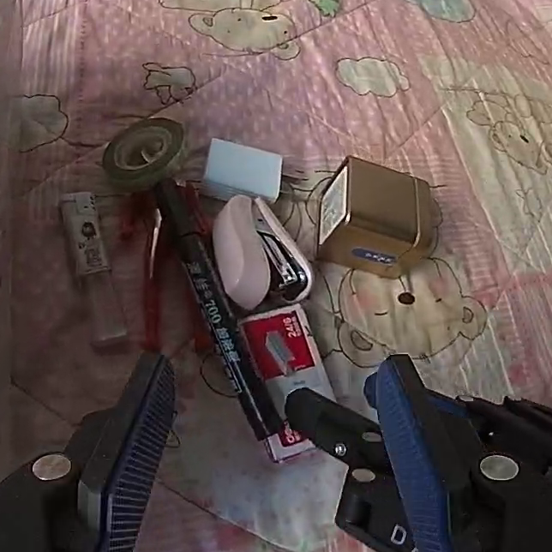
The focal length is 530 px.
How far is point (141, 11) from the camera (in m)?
0.359
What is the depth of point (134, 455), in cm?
8.7
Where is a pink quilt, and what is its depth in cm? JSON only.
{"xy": [267, 10], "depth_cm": 40.4}
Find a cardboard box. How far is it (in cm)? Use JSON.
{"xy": [376, 219], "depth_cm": 26.9}
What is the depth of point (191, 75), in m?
0.337
